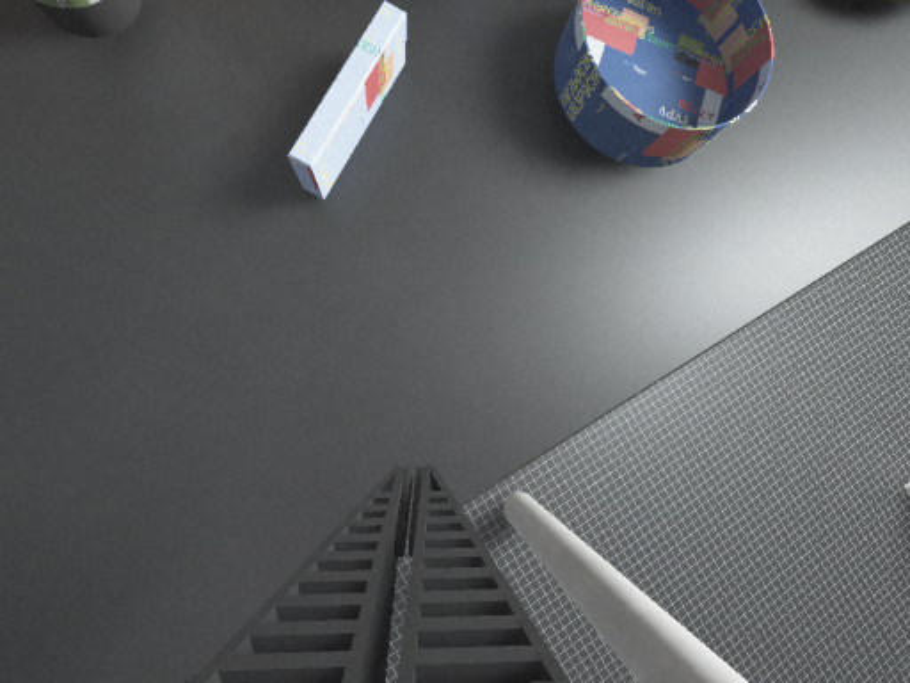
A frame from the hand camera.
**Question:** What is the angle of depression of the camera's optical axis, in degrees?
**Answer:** 80

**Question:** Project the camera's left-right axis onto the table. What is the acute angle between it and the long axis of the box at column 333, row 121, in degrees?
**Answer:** 64

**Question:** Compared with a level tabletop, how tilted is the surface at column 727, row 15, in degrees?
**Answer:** 90

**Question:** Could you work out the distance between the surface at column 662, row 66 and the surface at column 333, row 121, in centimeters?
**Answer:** 19.1

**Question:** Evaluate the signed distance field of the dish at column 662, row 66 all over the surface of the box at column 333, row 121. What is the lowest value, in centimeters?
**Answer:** 8.3

